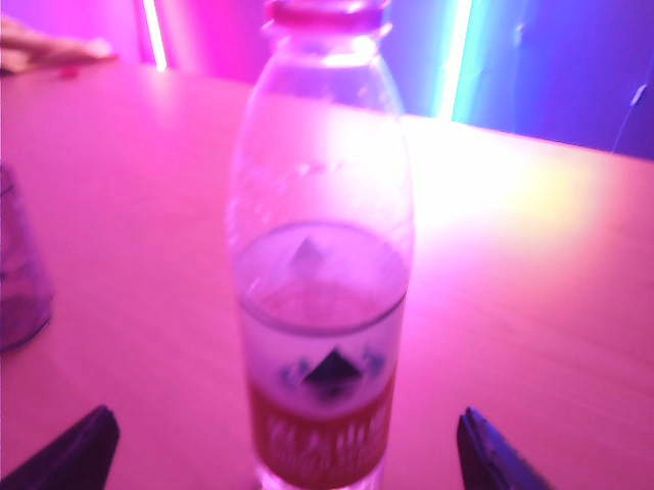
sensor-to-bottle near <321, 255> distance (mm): 133
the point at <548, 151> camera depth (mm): 597
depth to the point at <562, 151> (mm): 598
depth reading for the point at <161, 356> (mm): 303
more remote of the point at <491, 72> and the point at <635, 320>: point at <491, 72>
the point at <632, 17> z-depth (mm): 1489
